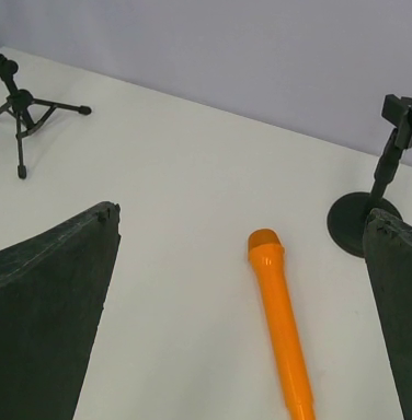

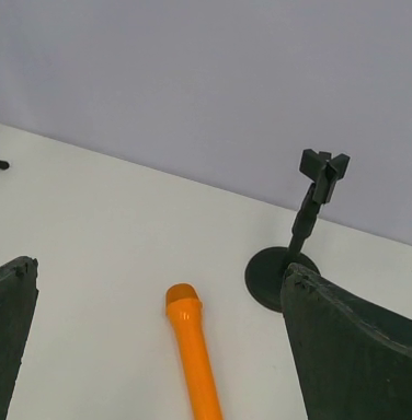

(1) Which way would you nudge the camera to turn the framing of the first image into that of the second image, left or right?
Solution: Right
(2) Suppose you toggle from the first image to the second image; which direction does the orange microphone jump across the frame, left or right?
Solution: Left
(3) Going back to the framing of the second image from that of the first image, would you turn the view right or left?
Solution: Right
